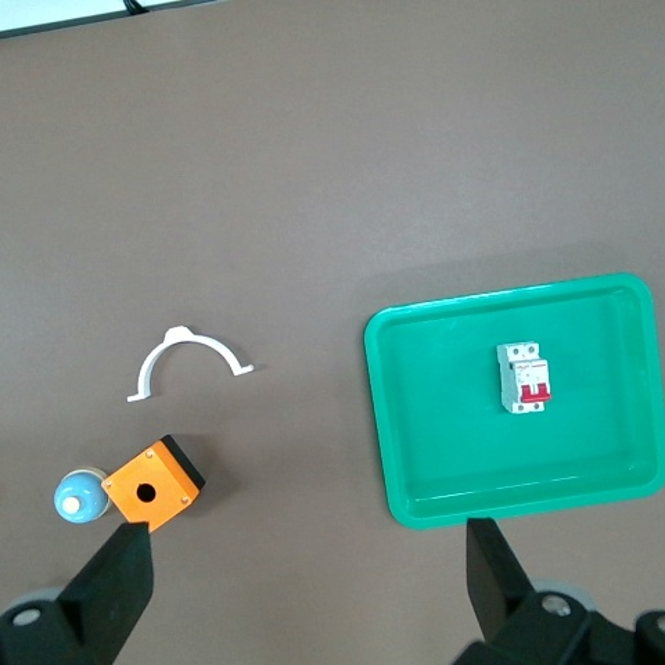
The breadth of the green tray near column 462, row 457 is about 32.9 cm.
